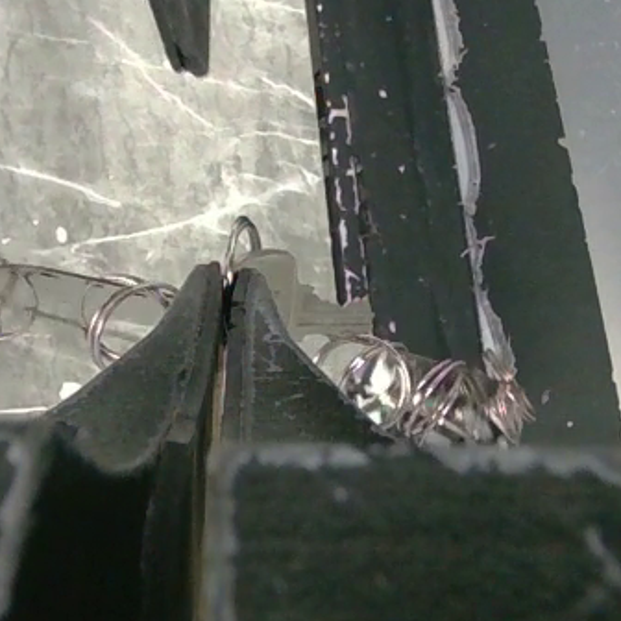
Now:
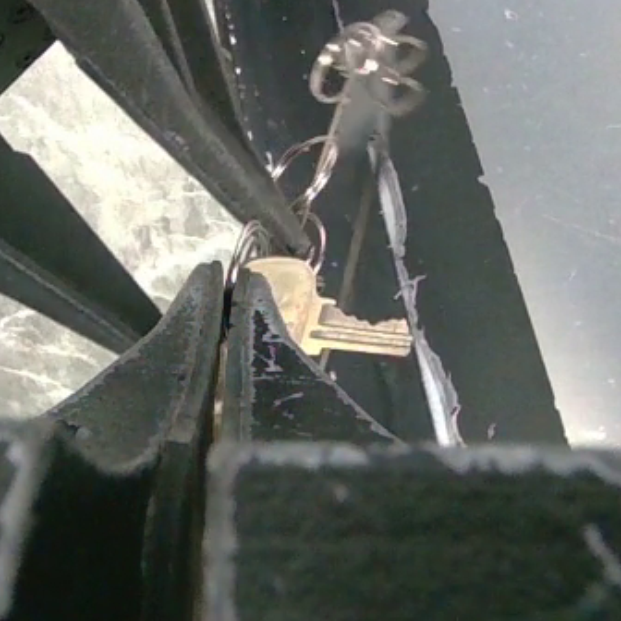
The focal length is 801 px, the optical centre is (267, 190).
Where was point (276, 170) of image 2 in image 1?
[350, 116]
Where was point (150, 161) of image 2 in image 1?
[225, 97]
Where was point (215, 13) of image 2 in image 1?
out of view
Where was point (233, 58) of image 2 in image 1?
out of view
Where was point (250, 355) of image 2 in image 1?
on the gripper
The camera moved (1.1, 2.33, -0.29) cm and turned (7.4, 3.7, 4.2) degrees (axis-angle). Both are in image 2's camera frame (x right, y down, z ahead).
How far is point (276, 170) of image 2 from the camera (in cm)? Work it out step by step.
Same point in image 1: (350, 116)
Lens distortion: small
Corrected for the turn = (350, 116) rotated by (-7.4, -3.7, -4.2) degrees = (296, 216)
Parallax in y = 216 − 170 = 46 px
Pixels from centre = 216 − 190 = 26 px
Depth = (focal length × move down − pixels from centre × move ahead) / parallax = (801 × 2.33 − 26 × (-0.29)) / 46 = (1866.33 − (-7.54)) / 46 = 1873.87 / 46 = 40.7 cm
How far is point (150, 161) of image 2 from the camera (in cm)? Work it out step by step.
Same point in image 1: (225, 97)
Lens distortion: small
Corrected for the turn = (225, 97) rotated by (-7.4, -3.7, -4.2) degrees = (170, 206)
Parallax in y = 206 − 161 = 45 px
Pixels from centre = 206 − 190 = 16 px
Depth = (focal length × move down − pixels from centre × move ahead) / parallax = (801 × 2.33 − 16 × (-0.29)) / 45 = (1866.33 − (-4.64)) / 45 = 1870.97 / 45 = 41.6 cm
